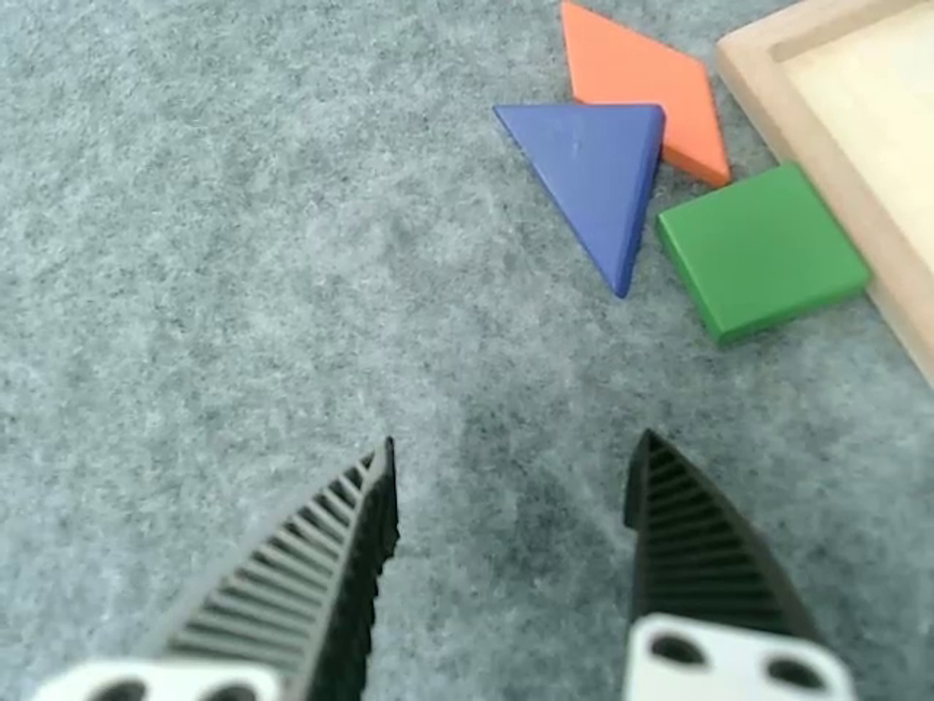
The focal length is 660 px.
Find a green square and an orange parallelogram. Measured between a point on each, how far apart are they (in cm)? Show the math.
Green square: pixel (759, 247), depth ~ 15.6 cm
Orange parallelogram: pixel (641, 82), depth ~ 17.8 cm
Gap in the image plane ~ 5.3 cm
Depth gap = 17.8 - 15.6 = 2.2 cm
Total distance = sqrt(gap in the image plane**2 + depth gap**2) = sqrt(5.3**2 + 2.2**2) = 5.7 cm
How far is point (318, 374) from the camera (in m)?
0.18
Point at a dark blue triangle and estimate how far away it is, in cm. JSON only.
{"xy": [591, 170], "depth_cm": 17.0}
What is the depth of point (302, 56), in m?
0.22
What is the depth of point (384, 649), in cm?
15.0
